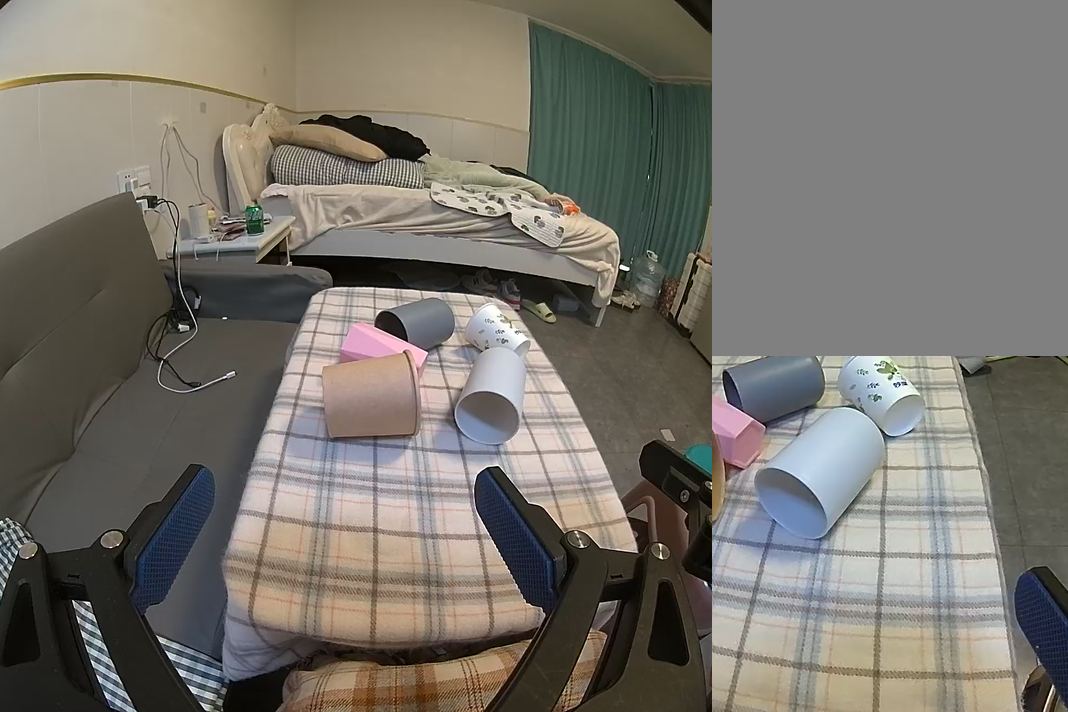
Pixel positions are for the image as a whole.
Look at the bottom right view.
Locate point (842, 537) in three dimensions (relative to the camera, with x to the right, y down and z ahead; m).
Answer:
(-0.039, 0.003, 0.341)

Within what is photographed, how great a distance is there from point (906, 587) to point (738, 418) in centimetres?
22.1

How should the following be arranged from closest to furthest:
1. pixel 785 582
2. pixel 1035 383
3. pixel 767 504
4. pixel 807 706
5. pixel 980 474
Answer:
pixel 807 706, pixel 785 582, pixel 767 504, pixel 980 474, pixel 1035 383

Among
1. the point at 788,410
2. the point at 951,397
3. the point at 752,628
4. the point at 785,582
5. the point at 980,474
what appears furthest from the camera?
the point at 951,397

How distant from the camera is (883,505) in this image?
365mm

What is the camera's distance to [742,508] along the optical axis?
35.7cm

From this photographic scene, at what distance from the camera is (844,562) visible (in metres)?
0.324

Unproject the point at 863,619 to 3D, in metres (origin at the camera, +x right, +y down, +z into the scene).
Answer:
(-0.017, 0.061, 0.292)

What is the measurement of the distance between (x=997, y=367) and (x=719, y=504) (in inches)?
57.51

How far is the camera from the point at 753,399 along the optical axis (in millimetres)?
393

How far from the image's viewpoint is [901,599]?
0.304 metres

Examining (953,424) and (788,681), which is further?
(953,424)

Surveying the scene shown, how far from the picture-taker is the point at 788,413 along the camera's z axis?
44.1cm

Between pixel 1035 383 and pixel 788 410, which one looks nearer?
pixel 788 410

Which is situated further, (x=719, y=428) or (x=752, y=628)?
(x=719, y=428)

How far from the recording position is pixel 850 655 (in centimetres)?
27.4

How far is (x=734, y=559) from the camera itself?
32.1cm

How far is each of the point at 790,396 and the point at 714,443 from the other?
0.111m

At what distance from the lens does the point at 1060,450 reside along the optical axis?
1.213 metres

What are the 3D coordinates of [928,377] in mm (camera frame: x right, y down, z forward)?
(52, -199, 511)

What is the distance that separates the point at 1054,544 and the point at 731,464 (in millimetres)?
829

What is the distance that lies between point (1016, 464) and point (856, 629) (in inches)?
39.15

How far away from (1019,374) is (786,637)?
152.5 centimetres
